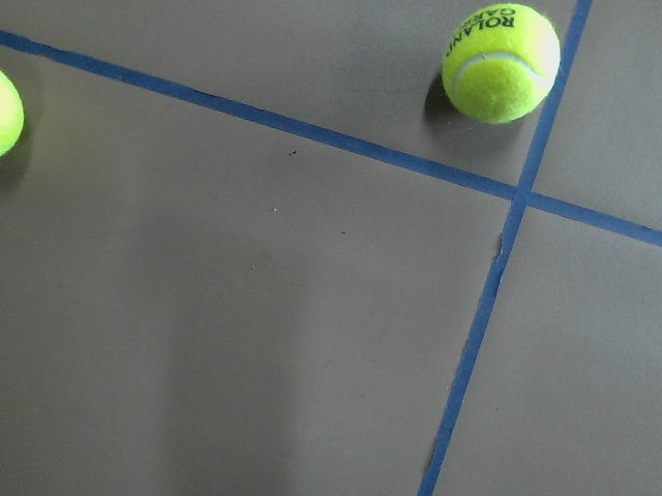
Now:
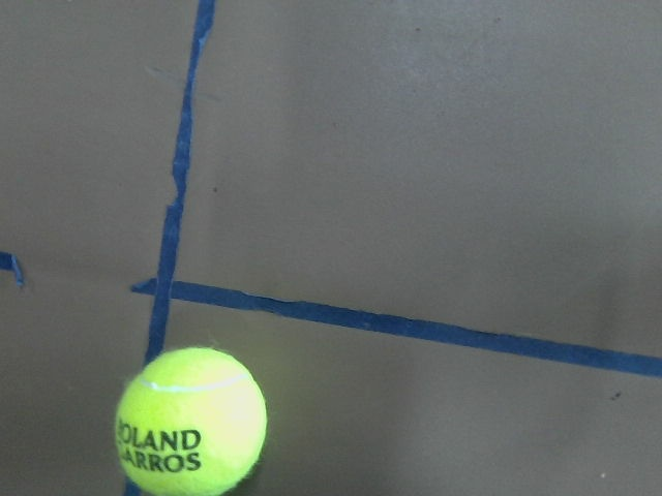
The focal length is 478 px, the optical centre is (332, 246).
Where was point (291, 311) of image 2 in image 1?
[63, 58]
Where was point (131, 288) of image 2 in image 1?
out of view
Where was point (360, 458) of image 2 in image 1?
[101, 177]
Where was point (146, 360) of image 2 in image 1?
out of view
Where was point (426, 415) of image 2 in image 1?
[154, 151]
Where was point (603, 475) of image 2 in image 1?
[275, 210]
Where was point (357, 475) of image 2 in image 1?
[97, 190]
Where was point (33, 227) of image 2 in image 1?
out of view
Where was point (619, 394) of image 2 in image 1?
[295, 152]
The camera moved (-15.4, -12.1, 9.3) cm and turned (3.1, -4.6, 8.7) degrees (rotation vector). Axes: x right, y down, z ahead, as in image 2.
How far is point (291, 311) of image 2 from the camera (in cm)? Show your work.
In image 1: (63, 58)
Lens distortion: small
Corrected for the turn = (63, 58) rotated by (-3.1, 4.6, -8.7) degrees = (94, 132)
Shift in x = 94 - 291 = -197 px
Pixels from centre = 94 - 332 = -238 px
Depth = (focal length × move right - pixels from centre × move ahead) / shift = (478 × (-15.4) - (-238) × 9.3) / (-197) = (-7361.2 - (-2213.4)) / (-197) = -5147.8 / (-197) = 26.1 cm
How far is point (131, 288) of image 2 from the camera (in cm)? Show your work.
In image 1: out of view, so can't triangulate
Estimated depth ≈ 26.9 cm
